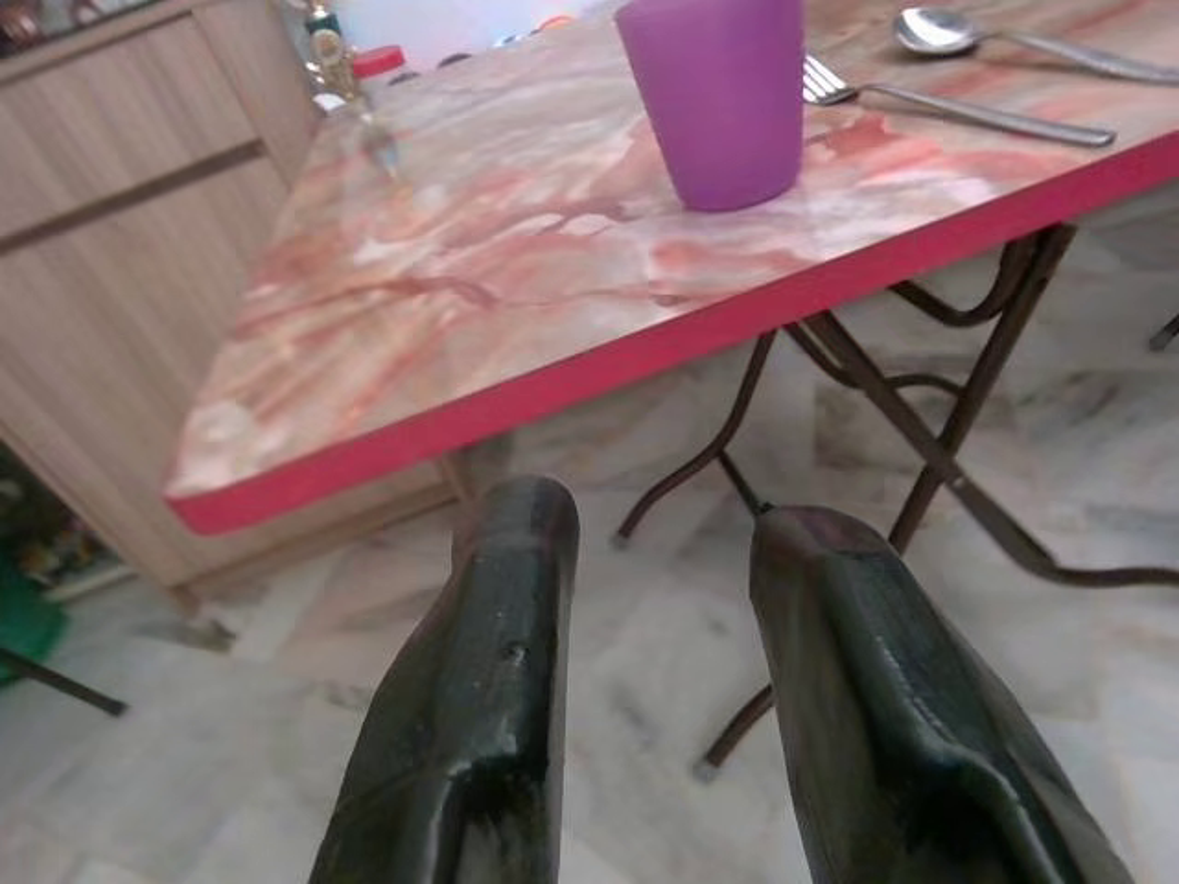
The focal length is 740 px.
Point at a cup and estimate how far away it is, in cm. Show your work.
Location: (717, 93)
Endpoints: (645, 105), (802, 105)
Size in the image = 802 - 645 = 157 px
Physical size ≈ 6.3 cm
Depth = focal length * physical size / size in the image = 740 * 6.3 / 157 = 29.7 cm
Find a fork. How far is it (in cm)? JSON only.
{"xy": [958, 111], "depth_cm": 32.3}
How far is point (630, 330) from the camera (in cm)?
26.0
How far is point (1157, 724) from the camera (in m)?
0.788
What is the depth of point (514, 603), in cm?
6.9
